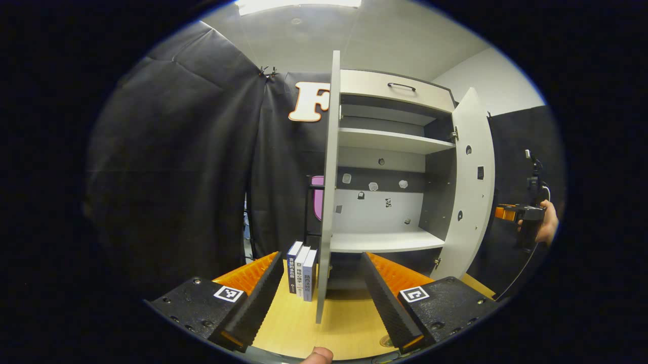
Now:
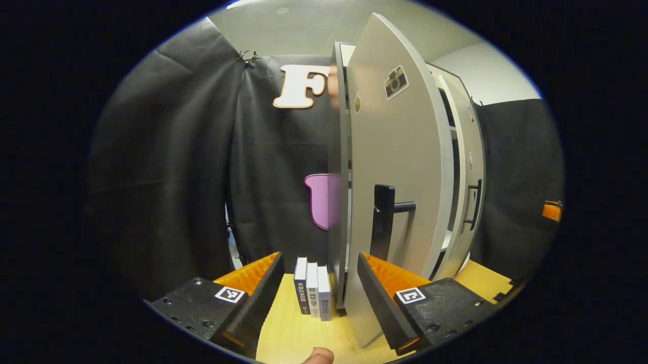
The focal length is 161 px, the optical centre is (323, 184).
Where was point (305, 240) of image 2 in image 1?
[304, 229]
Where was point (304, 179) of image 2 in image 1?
[310, 180]
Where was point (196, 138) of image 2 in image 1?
[227, 142]
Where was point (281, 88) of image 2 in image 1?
[295, 103]
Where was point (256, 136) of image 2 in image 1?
[275, 142]
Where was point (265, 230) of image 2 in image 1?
[274, 218]
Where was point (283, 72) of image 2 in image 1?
[298, 88]
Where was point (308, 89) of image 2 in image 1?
[317, 105]
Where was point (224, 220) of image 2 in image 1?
[243, 206]
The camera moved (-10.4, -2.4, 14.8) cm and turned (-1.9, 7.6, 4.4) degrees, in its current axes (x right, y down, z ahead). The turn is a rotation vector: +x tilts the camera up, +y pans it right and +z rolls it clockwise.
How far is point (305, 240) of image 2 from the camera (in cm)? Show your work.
Same point in image 1: (304, 229)
Lens distortion: too large to triangulate
Estimated depth ≈ 69.0 cm
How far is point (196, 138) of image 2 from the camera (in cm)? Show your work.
Same point in image 1: (227, 142)
Lens distortion: too large to triangulate
Estimated depth ≈ 37.0 cm
